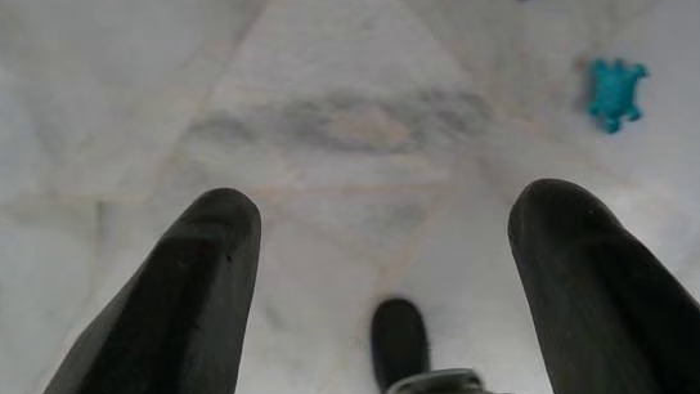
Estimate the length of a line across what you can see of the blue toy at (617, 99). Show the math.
True size: about 9.0 cm
Opposite edges: (615, 132), (620, 60)
Apparent size = sqrt((620 - 615)^2 + (132 - 60)^2) = 72 px
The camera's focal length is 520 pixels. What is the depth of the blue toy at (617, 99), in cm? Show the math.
Distance from the camera = focal length * true size / apparent size = 520 * 9.0 / 72 = 65.0 cm
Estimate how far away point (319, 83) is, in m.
0.664
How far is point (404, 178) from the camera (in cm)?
65.3
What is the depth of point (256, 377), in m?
0.641
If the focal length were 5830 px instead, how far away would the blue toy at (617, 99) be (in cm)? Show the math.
Distance from the camera = focal length * true size / apparent size = 5830 * 9.0 / 72 = 728.8 cm
